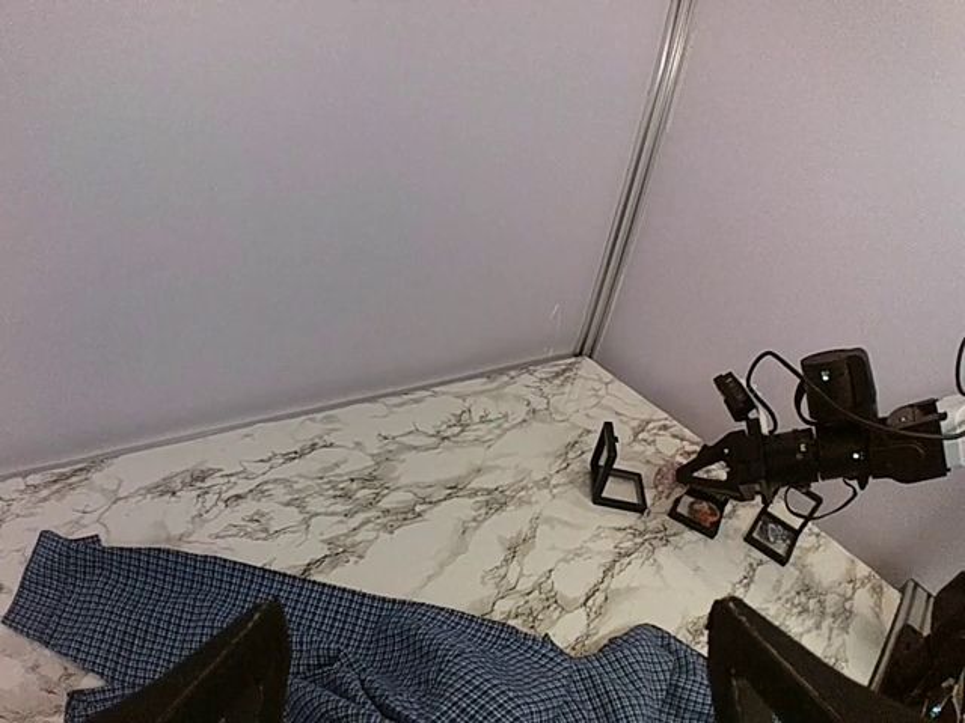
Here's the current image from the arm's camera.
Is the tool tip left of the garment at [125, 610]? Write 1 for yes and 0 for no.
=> 0
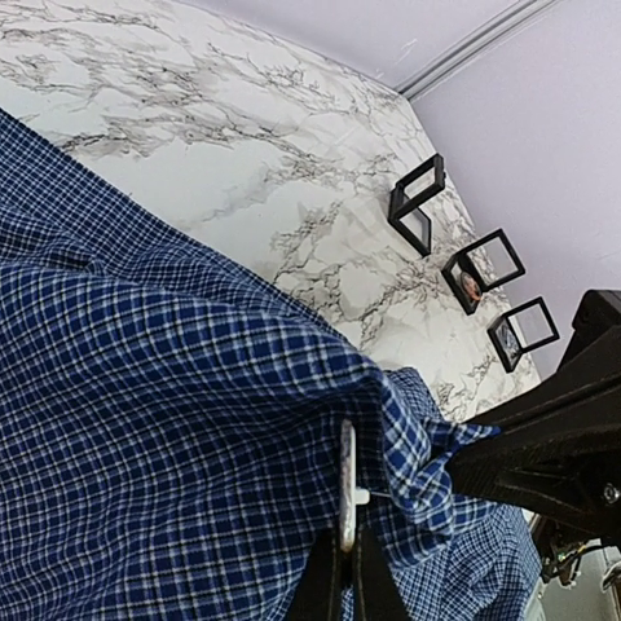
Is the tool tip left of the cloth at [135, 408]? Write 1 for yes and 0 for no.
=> 0
